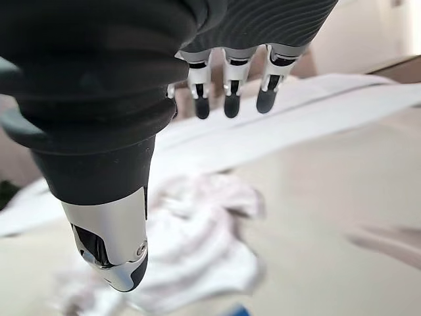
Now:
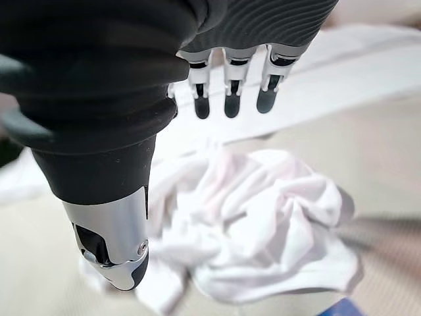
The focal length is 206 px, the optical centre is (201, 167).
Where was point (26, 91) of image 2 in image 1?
on the gripper
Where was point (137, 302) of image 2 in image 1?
out of view
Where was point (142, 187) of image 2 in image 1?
on the gripper
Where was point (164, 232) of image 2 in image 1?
hidden
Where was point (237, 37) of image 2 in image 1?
on the gripper
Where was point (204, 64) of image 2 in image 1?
on the gripper
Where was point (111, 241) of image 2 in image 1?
on the gripper
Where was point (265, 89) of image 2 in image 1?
on the gripper
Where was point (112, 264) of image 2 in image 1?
on the gripper
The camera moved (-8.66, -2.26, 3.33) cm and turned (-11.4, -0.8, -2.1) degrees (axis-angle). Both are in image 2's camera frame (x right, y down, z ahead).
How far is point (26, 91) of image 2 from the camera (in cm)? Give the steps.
Same point in image 1: it moves with the camera, so can't triangulate
Depth ~ 4.7 cm
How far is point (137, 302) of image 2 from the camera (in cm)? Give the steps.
Same point in image 1: out of view, so can't triangulate
Depth ~ 18.5 cm
